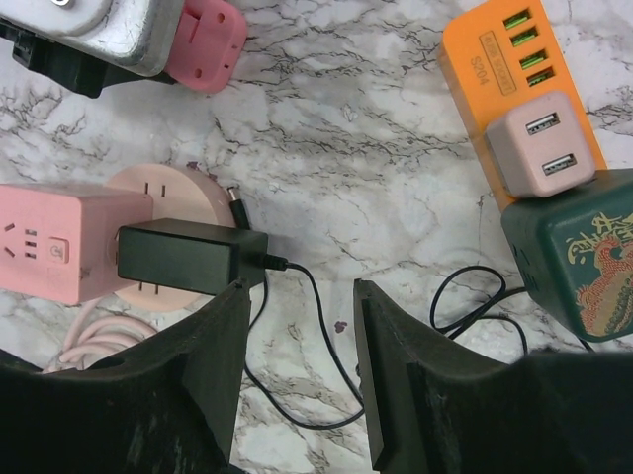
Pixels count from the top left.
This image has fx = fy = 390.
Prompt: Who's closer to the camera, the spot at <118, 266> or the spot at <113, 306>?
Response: the spot at <118, 266>

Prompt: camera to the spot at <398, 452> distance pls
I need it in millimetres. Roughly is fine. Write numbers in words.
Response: eighty millimetres

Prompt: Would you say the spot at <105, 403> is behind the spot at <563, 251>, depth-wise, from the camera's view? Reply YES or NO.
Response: NO

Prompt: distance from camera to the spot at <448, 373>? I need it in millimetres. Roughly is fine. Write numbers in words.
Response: sixty-three millimetres

